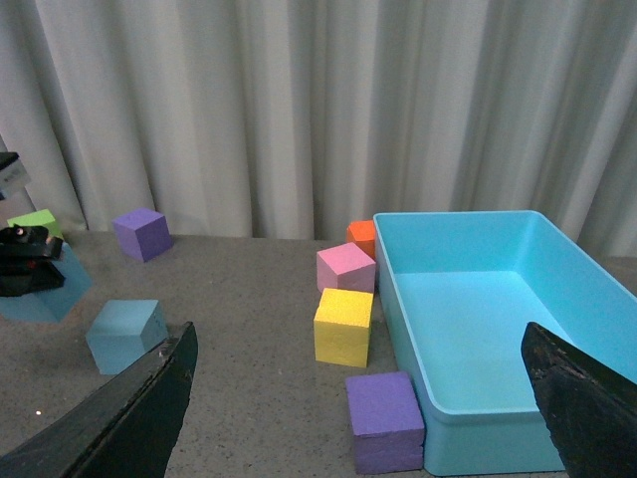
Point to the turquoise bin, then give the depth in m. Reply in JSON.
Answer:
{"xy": [479, 330], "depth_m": 0.496}

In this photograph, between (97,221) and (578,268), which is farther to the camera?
(97,221)

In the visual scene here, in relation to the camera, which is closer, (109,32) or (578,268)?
(578,268)

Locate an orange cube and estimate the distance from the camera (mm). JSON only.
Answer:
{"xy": [360, 236], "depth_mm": 591}

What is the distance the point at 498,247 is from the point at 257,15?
1.578 ft

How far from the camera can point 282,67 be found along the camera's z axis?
1.860 ft

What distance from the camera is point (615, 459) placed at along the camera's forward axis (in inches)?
2.85

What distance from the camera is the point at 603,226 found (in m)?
0.69

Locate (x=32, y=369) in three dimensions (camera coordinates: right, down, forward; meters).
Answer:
(-0.328, 0.144, 0.449)

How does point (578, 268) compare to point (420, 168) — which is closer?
point (578, 268)

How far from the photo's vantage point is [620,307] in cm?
40.4

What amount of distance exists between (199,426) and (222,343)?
0.11 metres

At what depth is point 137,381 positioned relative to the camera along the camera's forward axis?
7.6 cm

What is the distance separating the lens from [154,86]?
602mm

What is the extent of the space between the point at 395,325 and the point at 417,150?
1.146 ft

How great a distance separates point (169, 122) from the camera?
62.2 cm

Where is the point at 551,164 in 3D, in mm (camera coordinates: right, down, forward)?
(386, -131, 652)

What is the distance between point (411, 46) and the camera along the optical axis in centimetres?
59.1

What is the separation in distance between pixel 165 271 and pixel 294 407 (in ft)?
1.07
